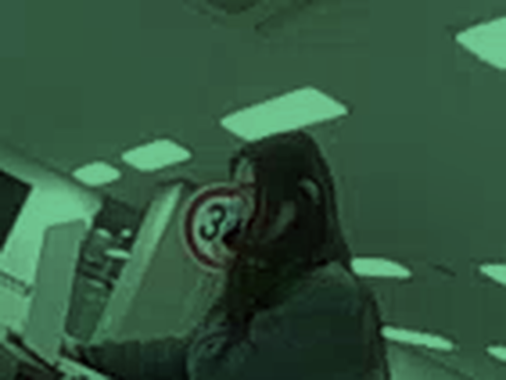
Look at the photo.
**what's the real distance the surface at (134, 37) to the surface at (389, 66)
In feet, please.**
5.0 ft.

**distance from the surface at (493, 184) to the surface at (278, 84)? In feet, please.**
4.4 ft.

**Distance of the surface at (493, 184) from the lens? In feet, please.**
14.9 ft.

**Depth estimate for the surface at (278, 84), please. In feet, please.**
14.4 ft.

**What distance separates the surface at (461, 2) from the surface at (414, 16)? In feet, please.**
0.8 ft.

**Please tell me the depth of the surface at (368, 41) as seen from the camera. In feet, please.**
12.0 ft.

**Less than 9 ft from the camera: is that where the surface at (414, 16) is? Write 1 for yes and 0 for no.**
0

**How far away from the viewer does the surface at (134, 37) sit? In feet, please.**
14.6 ft.

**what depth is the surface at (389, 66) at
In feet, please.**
12.4 ft.

